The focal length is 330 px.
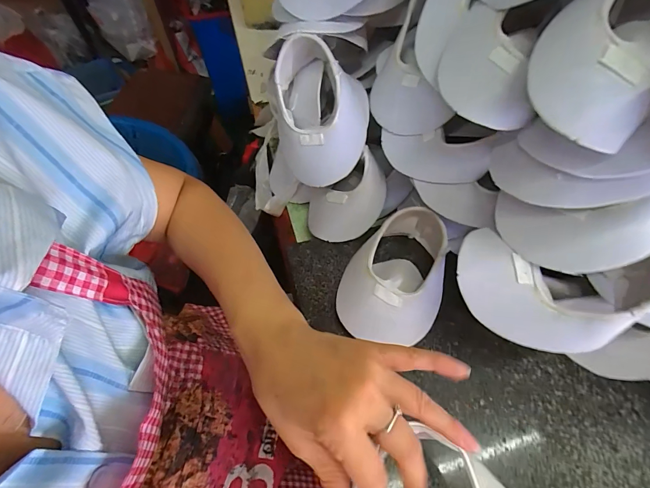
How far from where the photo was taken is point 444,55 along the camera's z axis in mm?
303

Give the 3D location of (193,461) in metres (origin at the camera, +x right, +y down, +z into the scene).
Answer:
(-0.120, 0.198, 0.304)

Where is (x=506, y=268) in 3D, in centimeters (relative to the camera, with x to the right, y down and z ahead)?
(15.0, 2.0, 27.6)

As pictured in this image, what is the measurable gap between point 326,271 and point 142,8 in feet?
5.813

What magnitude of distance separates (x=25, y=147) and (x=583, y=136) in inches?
13.72

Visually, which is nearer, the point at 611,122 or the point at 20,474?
the point at 20,474

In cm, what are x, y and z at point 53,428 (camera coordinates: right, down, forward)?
(-16.4, 11.1, 20.2)

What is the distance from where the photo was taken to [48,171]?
208 mm

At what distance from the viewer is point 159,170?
1.045ft

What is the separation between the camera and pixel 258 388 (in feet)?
0.699

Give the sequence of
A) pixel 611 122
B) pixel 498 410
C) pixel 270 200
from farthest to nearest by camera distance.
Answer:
pixel 270 200
pixel 498 410
pixel 611 122

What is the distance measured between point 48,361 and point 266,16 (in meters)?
0.688

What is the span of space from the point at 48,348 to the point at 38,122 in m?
0.134

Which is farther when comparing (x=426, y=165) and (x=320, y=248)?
(x=320, y=248)

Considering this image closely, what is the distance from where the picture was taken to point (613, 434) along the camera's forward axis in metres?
0.300

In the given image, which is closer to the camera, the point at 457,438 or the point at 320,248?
the point at 457,438

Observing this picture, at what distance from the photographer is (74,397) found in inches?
7.44

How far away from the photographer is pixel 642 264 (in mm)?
266

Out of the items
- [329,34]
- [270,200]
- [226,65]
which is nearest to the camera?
[329,34]

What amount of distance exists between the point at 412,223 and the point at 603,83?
20.4 centimetres

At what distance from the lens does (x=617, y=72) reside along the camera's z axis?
21.5cm

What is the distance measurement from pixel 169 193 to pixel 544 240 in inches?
12.93

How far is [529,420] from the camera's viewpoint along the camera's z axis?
1.001 ft
